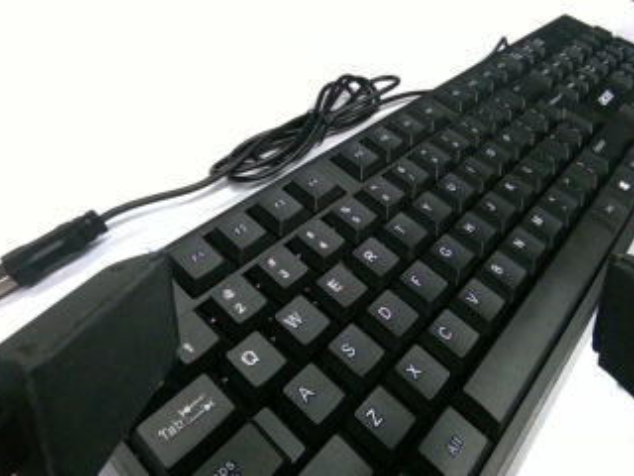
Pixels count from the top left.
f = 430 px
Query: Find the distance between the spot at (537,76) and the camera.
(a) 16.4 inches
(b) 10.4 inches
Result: (b)
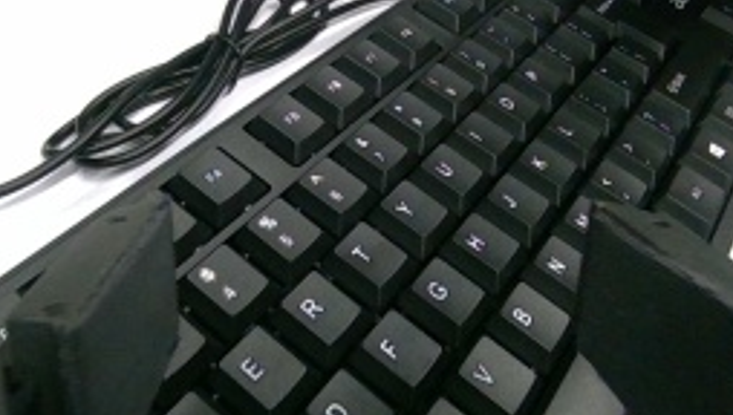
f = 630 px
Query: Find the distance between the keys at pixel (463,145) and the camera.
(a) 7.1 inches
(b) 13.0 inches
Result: (a)
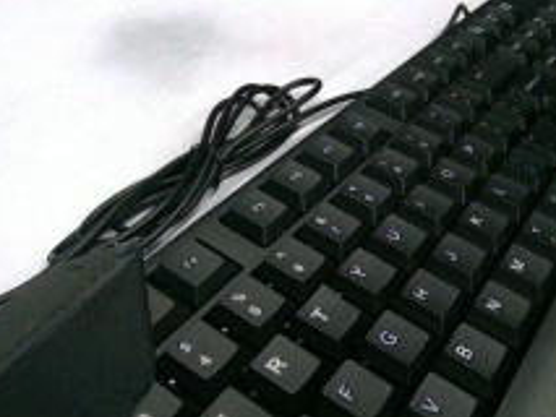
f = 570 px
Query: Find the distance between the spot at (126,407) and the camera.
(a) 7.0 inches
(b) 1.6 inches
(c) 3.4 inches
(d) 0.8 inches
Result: (c)
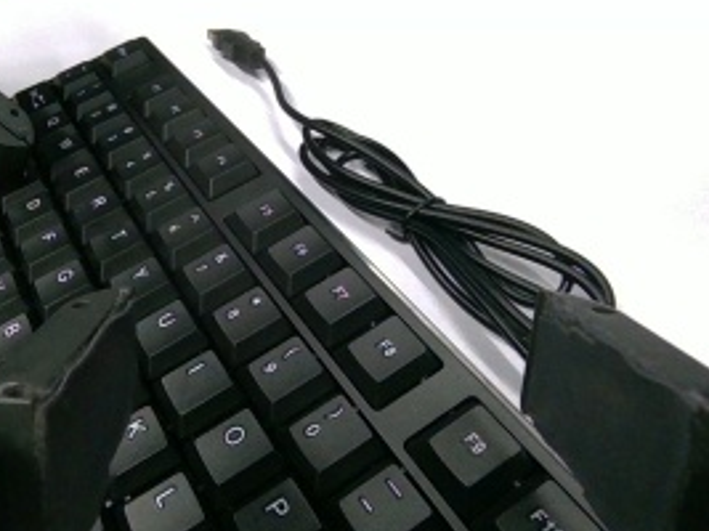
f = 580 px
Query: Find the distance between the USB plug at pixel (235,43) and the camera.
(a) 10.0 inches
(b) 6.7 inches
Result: (a)
